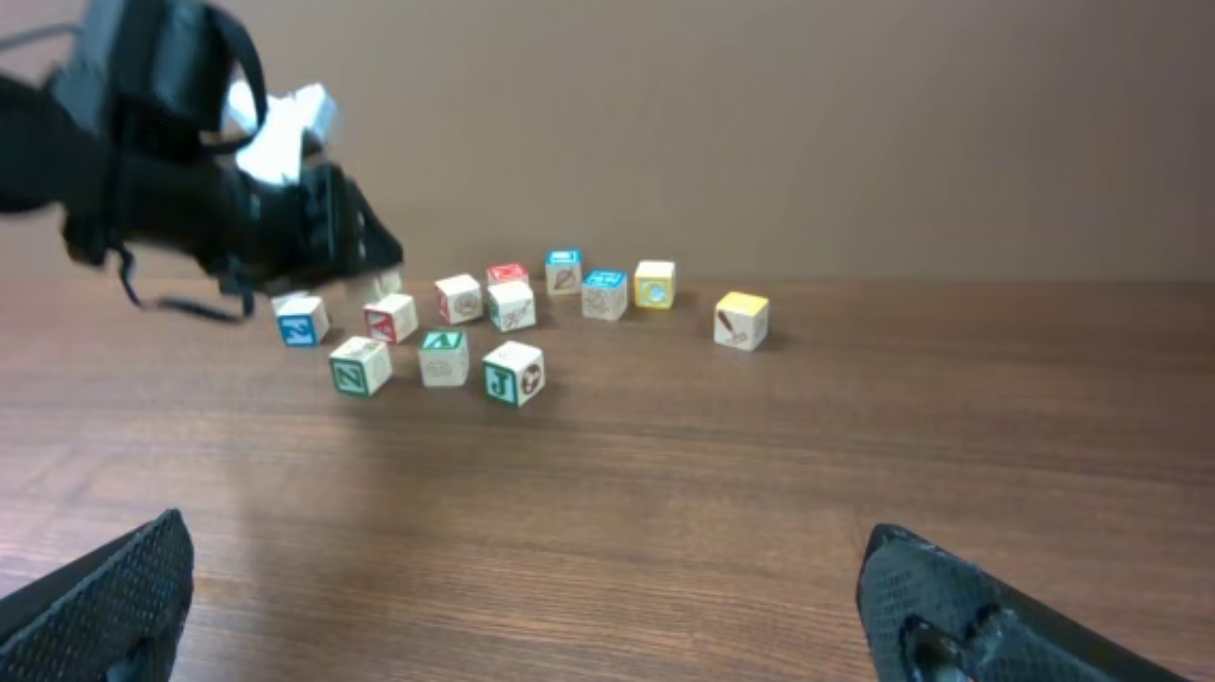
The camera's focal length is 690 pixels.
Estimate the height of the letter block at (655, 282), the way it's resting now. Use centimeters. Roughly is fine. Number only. 3
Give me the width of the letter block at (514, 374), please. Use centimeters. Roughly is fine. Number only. 4
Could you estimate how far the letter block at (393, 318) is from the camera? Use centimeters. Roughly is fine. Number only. 55
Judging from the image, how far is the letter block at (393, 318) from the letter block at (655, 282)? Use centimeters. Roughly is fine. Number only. 21
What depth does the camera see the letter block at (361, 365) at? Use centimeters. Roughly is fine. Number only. 48
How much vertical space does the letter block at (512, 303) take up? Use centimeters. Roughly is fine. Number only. 3
